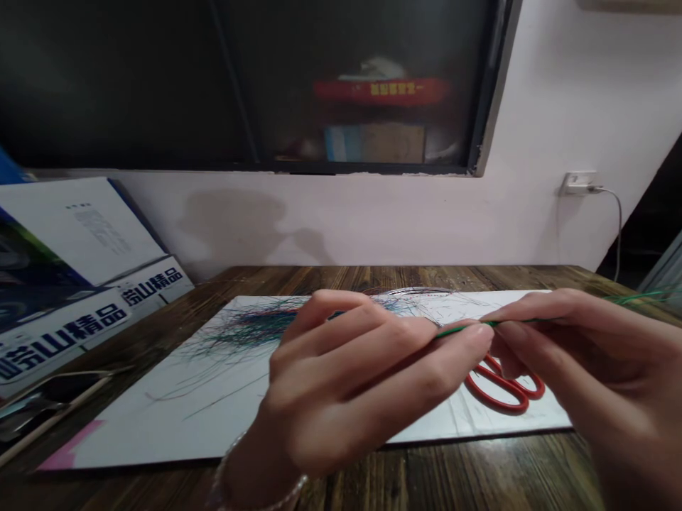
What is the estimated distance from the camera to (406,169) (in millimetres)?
631

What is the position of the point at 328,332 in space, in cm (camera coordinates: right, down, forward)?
(-0.4, 3.9, 8.9)

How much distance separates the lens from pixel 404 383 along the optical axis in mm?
67

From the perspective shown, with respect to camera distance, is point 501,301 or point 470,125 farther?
point 470,125

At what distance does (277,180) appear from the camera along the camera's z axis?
690 millimetres

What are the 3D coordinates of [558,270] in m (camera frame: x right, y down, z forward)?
(0.723, 0.068, 0.604)

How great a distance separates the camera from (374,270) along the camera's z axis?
721mm

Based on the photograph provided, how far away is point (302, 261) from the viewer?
0.80 meters

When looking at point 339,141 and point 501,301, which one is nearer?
point 501,301

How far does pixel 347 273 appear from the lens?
2.349 ft

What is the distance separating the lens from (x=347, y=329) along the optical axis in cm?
8.6

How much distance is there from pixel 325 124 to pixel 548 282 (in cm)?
86.5

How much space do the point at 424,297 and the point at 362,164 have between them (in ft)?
1.75

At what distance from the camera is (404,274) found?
673 mm

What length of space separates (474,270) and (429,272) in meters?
0.15

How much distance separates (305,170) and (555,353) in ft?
2.42

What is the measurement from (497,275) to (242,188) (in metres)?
0.83

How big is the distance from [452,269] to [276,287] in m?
0.53

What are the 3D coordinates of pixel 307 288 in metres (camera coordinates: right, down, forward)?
(-0.085, 0.119, 0.647)

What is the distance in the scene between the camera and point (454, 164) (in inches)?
24.61
